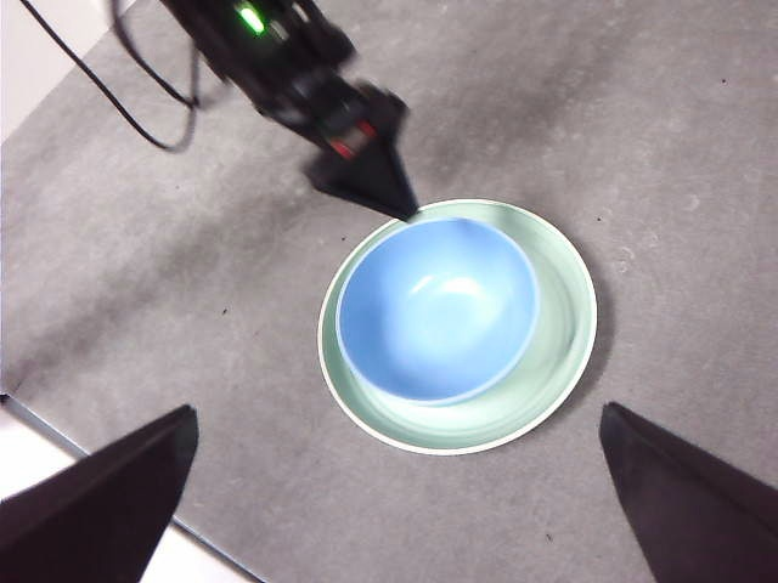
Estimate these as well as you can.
where's the green plate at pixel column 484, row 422 from the tool tip, lateral vertical and depth
=> Estimate: 6 centimeters right, 14 centimeters down and 20 centimeters forward.
Does the blue bowl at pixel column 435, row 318 lie closer than 17 centimeters to the tips of the claw?
=> No.
